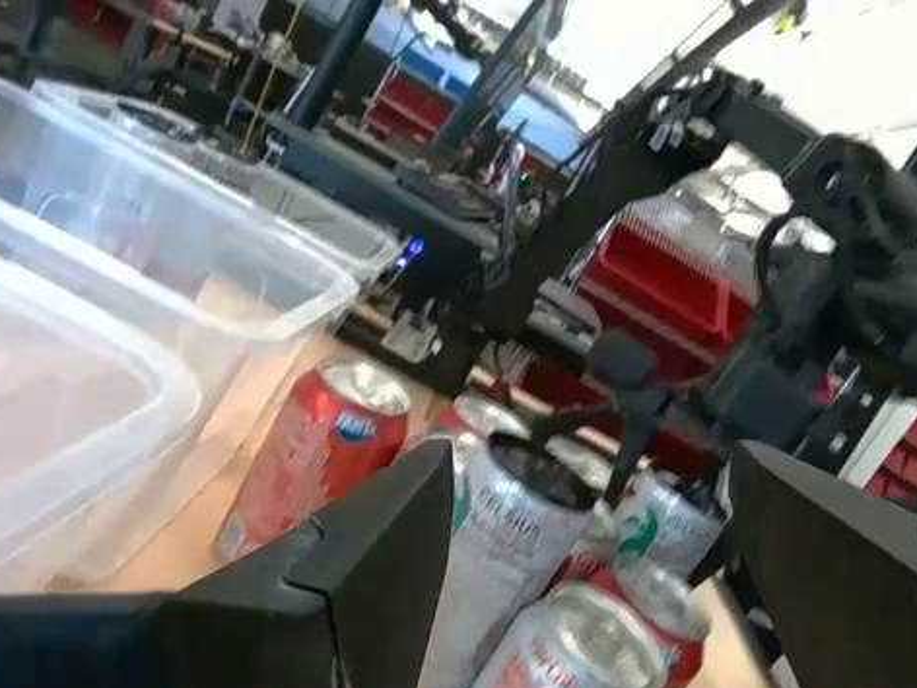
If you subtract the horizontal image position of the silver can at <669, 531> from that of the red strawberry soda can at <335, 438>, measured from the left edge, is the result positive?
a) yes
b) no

b

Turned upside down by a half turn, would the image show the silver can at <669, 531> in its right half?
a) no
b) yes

a

